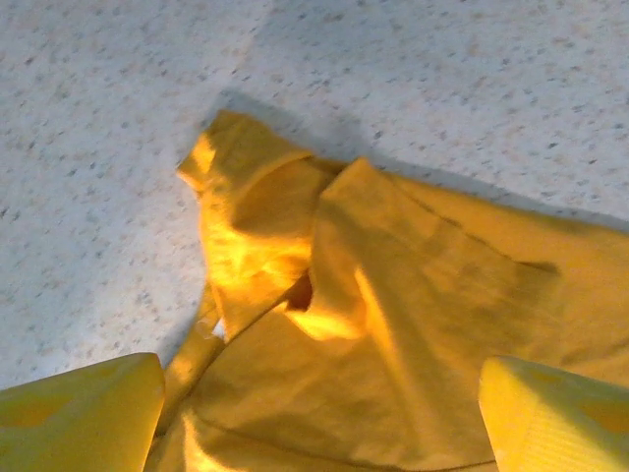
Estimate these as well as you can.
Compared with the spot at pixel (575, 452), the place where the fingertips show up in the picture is higher.
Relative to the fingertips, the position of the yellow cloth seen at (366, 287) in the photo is higher.
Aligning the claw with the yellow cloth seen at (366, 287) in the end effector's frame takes 0.8 inches right and 1.1 inches down.
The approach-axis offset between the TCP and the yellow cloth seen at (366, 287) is 3.1 inches.
